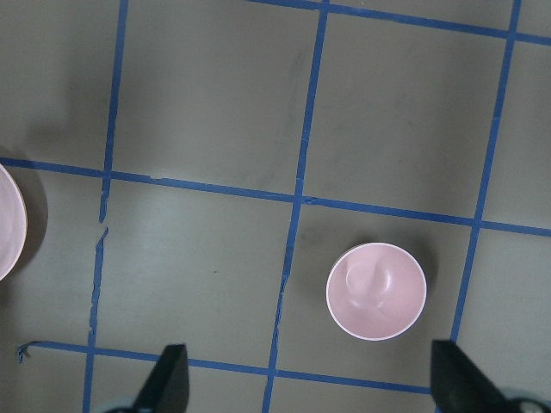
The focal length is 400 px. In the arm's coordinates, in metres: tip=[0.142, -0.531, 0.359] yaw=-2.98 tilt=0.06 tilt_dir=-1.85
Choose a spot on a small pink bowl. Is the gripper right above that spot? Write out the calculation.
Small pink bowl: pixel (375, 294)
Spot straight below the gripper: (282, 237)
Offset right in the picture ≈ 0.121 m
Offset up in the picture ≈ -0.079 m
Picture right, in the arm's axes = (cos(yaw), sin(yaw)) = (cos(-2.98), sin(-2.98)) = (-0.987, -0.161)
Picture up, in the arm's axes = (-sin(yaw), cos(yaw)) = (0.161, -0.987)
Move = offset right * picture right + offset up * picture up = 0.121 * (-0.987, -0.161) + (-0.079) * (0.161, -0.987) = (-0.132, 0.058) m
New position = tip + move = (0.142, -0.531) + (-0.132, 0.058) = (0.010, -0.473) m
Distance to move = sqrt((-0.132)^2 + 0.058^2) = 0.144 m
Lined up (within 0.02 m)? 0.144 >= 0.02, so no
